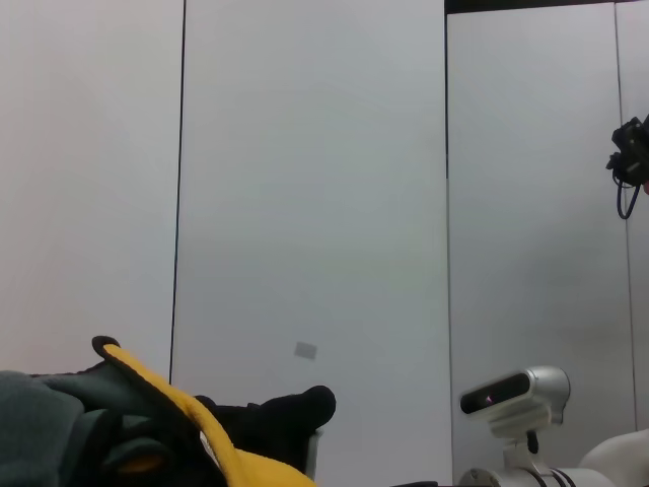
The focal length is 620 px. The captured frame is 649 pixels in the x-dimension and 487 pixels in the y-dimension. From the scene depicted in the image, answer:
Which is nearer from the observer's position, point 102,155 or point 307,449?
point 307,449

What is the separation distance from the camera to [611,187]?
1.460 meters

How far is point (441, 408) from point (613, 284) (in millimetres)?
771

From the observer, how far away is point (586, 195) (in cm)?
146.5

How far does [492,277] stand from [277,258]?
0.739 meters

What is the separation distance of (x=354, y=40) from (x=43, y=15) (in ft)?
1.400

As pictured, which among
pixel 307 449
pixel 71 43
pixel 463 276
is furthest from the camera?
pixel 463 276

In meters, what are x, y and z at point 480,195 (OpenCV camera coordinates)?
(0.393, -0.124, 1.500)

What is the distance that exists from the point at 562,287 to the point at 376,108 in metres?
0.772

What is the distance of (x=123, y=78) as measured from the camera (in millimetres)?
837

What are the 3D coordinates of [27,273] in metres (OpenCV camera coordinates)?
(-0.346, 0.032, 0.744)

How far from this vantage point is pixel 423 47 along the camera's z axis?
922mm

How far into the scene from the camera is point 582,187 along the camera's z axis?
4.819ft

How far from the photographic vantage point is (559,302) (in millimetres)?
1439

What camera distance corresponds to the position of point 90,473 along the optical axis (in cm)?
35.2

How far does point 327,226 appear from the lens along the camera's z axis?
0.902 meters

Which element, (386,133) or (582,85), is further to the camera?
(582,85)

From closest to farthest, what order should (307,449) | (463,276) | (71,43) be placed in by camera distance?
(307,449) → (71,43) → (463,276)

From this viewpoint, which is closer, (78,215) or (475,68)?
(78,215)

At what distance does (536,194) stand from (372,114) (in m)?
0.719

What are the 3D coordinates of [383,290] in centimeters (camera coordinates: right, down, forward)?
(9.5, 6.3, 88.5)

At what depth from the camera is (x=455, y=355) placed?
1.452 metres

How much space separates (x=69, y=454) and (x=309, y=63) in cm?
71.8
